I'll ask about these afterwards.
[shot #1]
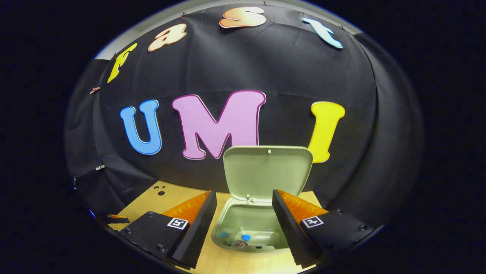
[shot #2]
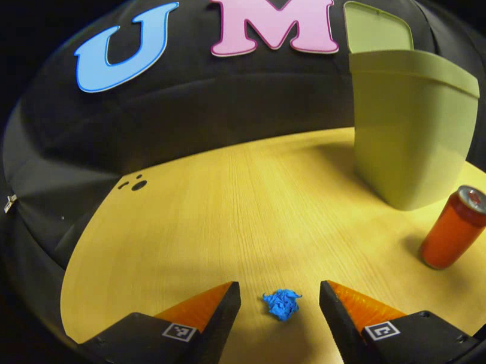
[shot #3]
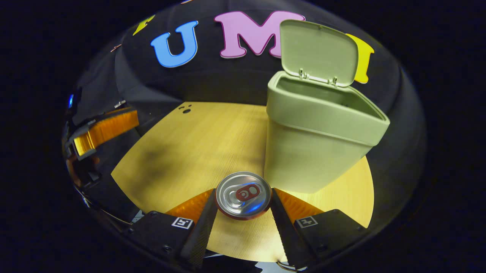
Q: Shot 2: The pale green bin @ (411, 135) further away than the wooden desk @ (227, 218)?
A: no
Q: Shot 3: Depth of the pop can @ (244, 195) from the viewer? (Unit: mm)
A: 121 millimetres
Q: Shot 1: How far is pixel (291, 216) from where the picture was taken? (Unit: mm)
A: 77 millimetres
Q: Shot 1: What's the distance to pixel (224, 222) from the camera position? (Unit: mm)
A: 240 millimetres
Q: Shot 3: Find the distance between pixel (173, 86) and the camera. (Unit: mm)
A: 625 millimetres
